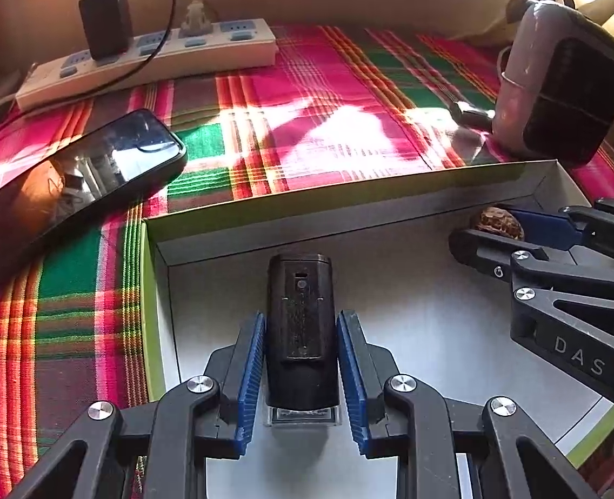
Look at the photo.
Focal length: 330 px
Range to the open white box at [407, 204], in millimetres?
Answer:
158 mm.
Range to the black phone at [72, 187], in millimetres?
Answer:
155 mm.
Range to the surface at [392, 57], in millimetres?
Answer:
308 mm.
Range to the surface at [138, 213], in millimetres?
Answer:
161 mm.
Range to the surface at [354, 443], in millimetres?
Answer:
111 mm.
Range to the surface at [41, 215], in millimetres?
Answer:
142 mm.
